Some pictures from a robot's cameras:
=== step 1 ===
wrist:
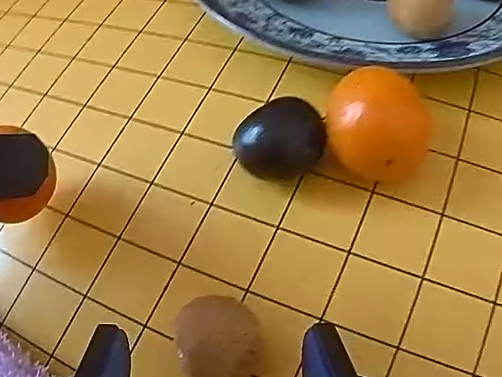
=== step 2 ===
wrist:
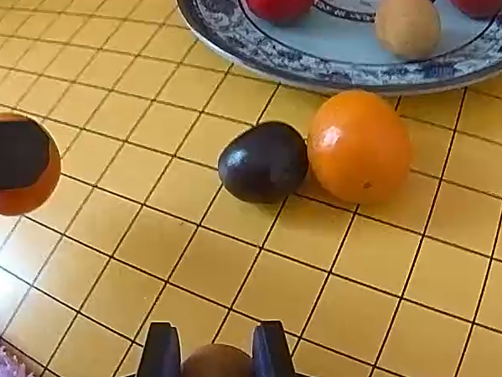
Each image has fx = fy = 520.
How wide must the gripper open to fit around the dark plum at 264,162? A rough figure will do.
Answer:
Just about 3cm.
